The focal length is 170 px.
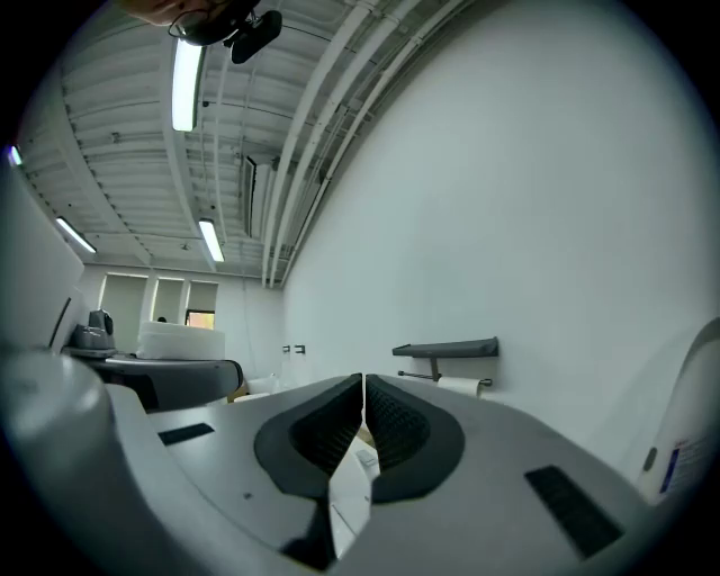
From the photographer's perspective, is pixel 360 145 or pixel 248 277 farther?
pixel 248 277

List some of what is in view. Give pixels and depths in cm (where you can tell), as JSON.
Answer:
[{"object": "old roll", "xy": [460, 386]}, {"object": "holder", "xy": [447, 350], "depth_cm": 39.4}]

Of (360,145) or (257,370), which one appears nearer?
(360,145)

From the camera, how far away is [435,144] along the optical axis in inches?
22.87

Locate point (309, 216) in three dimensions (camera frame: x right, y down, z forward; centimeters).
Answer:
(-66.7, -93.9, 204.2)

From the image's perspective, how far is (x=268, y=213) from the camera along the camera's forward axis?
2.058 metres

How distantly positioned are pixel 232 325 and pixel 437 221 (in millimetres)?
4885

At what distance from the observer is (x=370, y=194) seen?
1011mm

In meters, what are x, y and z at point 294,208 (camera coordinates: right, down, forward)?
(-0.899, -1.077, 2.056)

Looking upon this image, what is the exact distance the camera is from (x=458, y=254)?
49.3 cm

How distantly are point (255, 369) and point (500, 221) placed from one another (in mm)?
4957

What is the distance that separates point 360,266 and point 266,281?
155.32 inches

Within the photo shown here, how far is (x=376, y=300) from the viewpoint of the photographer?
844mm

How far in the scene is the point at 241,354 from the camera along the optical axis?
11.722 ft

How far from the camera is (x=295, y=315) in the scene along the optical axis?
2657 millimetres

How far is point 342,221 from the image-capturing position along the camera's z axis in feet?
4.394

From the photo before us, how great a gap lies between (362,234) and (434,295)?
0.657m

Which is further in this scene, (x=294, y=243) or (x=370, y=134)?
(x=294, y=243)
